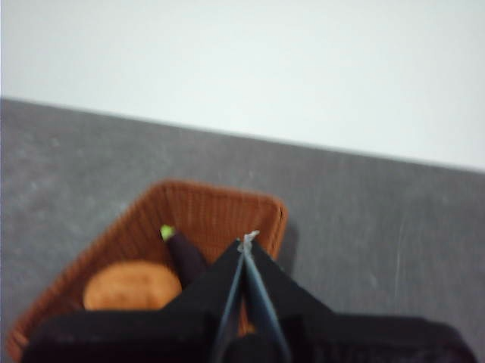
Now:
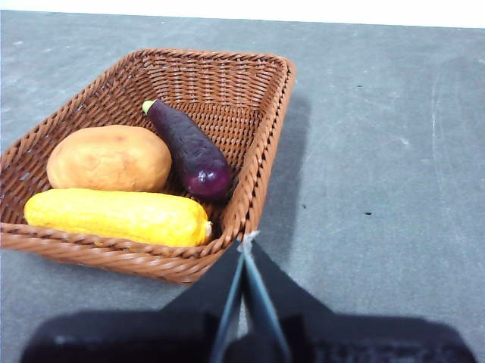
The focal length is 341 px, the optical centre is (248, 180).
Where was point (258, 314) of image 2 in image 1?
on the gripper
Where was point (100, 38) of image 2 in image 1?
[126, 146]
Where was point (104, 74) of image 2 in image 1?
[134, 206]
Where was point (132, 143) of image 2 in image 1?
[154, 283]
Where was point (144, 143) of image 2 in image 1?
[163, 283]
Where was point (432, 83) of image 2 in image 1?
[401, 220]
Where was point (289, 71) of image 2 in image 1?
[281, 212]
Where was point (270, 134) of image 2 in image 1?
hidden
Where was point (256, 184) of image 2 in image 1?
hidden
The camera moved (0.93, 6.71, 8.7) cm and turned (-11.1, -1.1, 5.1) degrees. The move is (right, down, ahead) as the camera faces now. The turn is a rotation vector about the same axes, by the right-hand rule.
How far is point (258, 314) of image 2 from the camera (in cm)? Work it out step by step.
Match in image 1: it moves with the camera, so can't triangulate
Depth: about 9.6 cm
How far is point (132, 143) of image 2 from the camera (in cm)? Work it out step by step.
Match in image 1: (154, 283)
Lens distortion: small
With the camera's turn undone = (154, 283) rotated by (11.1, 1.1, -5.1) degrees = (171, 221)
Shift in y = 221 - 143 = 78 px
Pixels from centre = 221 - 180 = 41 px
Depth = (focal length * move down - pixels from centre * move ahead) / shift = (341 * 6.71 - 41 * 8.7) / 78 = (2288.11 - 356.7) / 78 = 1931.41 / 78 = 24.8 cm
